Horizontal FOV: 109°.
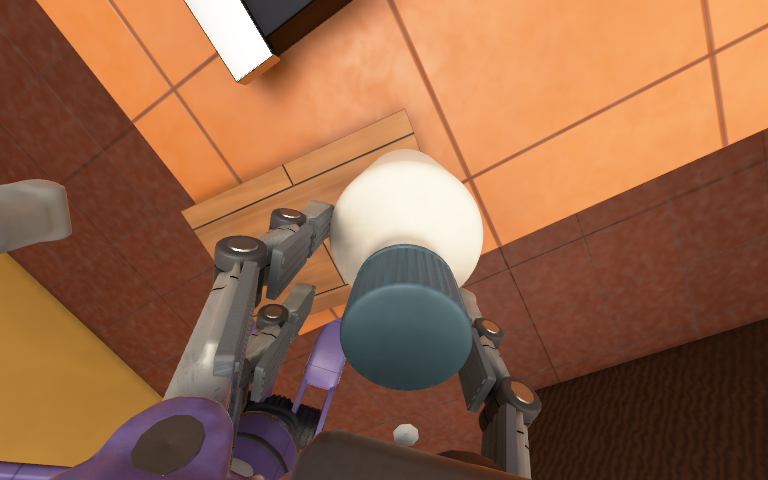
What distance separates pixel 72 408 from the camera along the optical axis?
1503 millimetres

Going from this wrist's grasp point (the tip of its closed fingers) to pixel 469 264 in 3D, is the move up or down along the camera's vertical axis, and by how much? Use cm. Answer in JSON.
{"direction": "up", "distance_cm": 1.9}

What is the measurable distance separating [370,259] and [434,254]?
23 millimetres

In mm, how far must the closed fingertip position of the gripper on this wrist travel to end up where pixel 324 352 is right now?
726

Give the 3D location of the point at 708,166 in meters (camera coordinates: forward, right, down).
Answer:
(1.153, 1.363, -0.309)

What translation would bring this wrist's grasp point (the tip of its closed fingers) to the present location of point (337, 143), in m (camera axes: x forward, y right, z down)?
(0.190, -0.057, -0.151)

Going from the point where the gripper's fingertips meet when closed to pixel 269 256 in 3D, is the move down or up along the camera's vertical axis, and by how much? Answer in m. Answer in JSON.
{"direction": "up", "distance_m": 0.025}

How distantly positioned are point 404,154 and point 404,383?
144mm

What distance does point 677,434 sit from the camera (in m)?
1.190

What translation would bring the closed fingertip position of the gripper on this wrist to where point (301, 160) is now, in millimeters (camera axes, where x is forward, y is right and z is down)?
(200, -105, -133)

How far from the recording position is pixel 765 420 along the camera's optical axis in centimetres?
110.0

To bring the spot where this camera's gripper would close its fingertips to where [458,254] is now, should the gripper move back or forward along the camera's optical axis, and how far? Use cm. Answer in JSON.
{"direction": "back", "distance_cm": 2.3}

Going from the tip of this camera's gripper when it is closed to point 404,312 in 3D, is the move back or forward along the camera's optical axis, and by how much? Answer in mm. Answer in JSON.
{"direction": "back", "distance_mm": 77}

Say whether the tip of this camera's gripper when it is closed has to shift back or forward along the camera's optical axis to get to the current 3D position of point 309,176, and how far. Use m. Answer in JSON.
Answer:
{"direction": "forward", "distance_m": 0.207}

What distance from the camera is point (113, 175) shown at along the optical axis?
1340mm

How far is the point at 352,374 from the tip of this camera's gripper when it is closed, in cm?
175.4

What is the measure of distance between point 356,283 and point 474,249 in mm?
74

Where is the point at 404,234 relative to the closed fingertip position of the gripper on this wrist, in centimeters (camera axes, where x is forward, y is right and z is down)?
(-3.7, 0.9, -3.3)

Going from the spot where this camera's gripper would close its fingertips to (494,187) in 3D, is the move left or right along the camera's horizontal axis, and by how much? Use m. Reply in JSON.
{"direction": "right", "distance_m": 0.147}

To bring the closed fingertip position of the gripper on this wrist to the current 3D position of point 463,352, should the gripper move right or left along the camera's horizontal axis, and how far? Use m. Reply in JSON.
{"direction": "right", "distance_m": 0.023}
